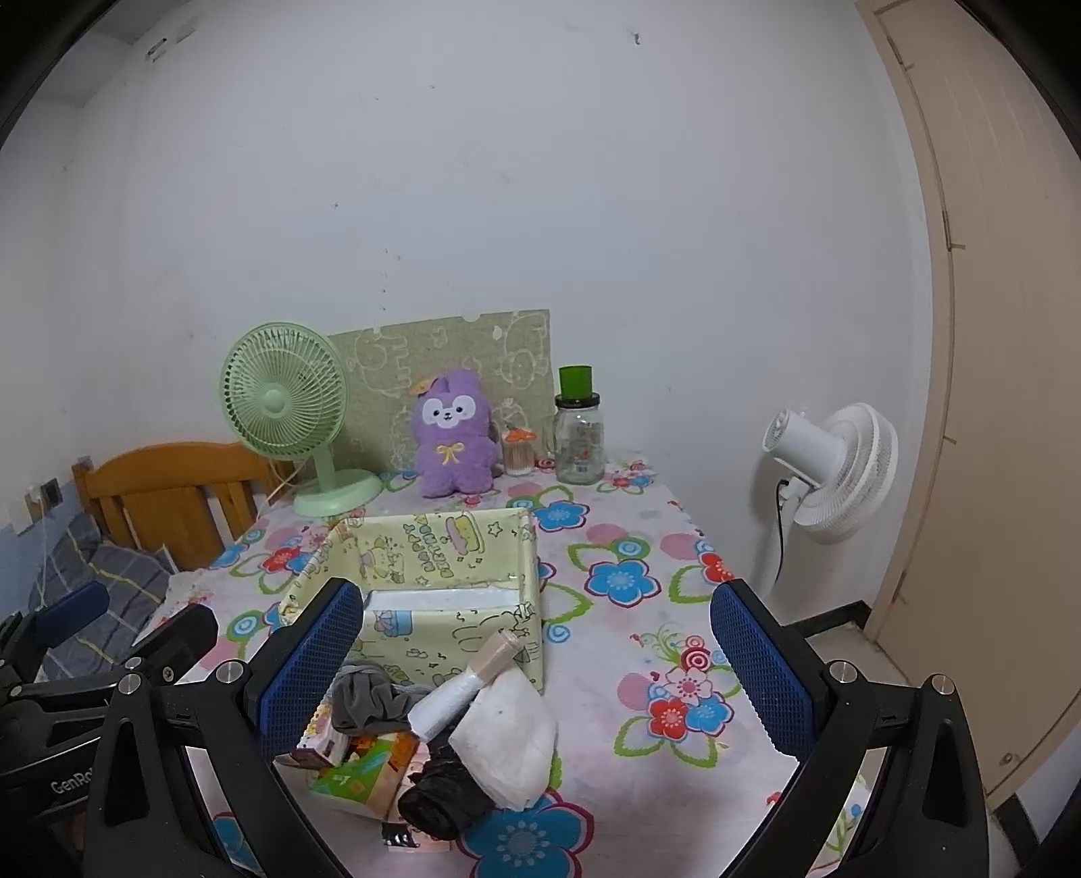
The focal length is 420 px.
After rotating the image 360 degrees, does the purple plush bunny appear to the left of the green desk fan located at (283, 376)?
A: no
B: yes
A: no
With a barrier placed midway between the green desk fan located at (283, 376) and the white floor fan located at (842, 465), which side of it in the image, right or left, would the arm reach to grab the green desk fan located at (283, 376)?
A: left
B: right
A: left
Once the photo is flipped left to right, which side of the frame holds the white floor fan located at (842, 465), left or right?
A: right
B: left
B: left
